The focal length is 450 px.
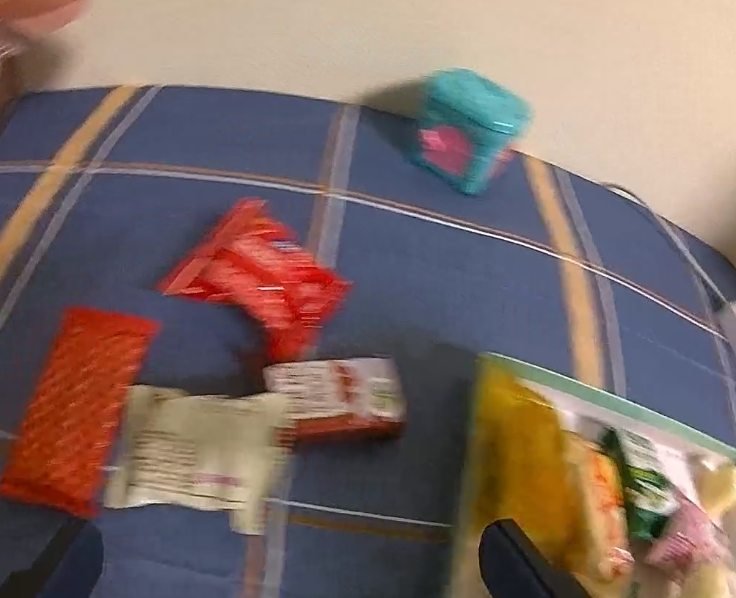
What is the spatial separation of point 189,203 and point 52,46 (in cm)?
30.2

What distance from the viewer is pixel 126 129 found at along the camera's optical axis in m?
0.352

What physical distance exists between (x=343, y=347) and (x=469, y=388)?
0.082 m

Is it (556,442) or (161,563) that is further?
(556,442)

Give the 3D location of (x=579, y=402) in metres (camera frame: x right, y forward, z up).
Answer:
(0.141, 0.270, -0.060)

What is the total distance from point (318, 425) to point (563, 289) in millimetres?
242

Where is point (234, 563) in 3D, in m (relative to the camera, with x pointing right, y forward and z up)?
(-0.061, 0.180, -0.124)

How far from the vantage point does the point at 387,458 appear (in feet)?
0.759

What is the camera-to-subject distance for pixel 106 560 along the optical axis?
163mm

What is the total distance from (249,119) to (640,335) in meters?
0.394

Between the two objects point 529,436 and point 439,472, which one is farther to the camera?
point 439,472

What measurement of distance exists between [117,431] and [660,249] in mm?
553

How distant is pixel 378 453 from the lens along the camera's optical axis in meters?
0.232

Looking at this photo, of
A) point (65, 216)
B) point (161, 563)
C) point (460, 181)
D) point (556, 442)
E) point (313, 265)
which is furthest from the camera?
point (460, 181)

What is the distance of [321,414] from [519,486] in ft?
0.344

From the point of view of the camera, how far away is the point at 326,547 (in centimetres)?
19.6

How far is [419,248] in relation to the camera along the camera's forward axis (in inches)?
12.95

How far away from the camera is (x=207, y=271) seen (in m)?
0.226

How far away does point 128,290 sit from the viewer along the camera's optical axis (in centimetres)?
25.3

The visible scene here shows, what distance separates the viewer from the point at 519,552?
0.283 ft

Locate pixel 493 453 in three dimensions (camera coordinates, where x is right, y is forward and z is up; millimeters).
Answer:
(65, 212, -74)

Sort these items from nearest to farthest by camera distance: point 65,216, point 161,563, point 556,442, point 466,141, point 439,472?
point 161,563 → point 556,442 → point 439,472 → point 65,216 → point 466,141

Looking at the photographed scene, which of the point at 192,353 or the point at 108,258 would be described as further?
the point at 108,258
